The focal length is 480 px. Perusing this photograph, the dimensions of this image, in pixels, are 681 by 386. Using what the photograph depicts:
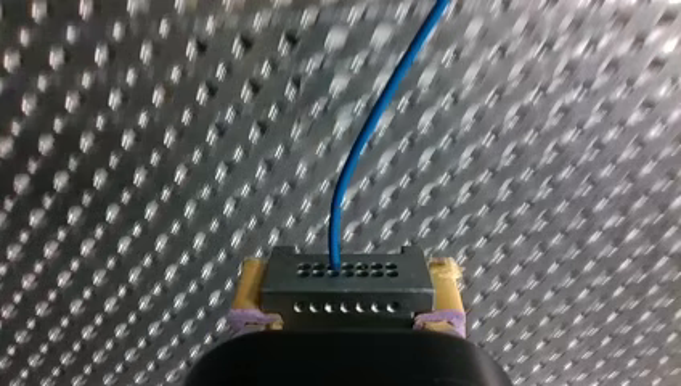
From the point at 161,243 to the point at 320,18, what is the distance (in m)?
0.142

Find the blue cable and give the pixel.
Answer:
(358, 143)

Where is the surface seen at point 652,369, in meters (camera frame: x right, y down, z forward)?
(0.198, 0.104, 0.309)

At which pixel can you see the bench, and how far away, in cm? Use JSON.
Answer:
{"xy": [121, 161], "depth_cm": 23.4}

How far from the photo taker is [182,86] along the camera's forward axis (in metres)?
0.217

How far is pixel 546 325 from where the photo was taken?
28.9cm

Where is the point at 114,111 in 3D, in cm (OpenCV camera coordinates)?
(-10.4, -4.3, 22.2)

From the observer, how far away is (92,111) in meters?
0.222

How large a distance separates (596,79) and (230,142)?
6.68 inches

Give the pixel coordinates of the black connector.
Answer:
[346,293]

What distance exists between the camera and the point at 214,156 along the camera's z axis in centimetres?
23.4

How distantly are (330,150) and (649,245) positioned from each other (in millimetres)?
181

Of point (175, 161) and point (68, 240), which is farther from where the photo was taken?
point (68, 240)

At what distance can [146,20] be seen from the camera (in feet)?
0.666

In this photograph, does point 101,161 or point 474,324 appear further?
point 474,324

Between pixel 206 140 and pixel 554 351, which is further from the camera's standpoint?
pixel 554 351

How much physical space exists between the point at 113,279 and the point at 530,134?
0.232 meters

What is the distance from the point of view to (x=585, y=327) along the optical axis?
0.290 metres

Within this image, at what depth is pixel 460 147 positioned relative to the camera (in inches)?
9.16

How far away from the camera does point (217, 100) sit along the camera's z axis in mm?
220
